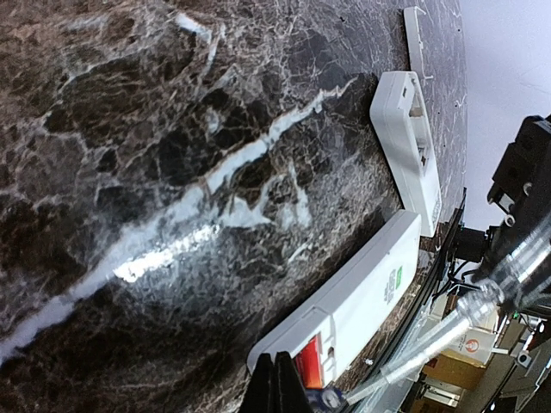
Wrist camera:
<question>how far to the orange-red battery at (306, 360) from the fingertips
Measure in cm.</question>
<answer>2cm</answer>
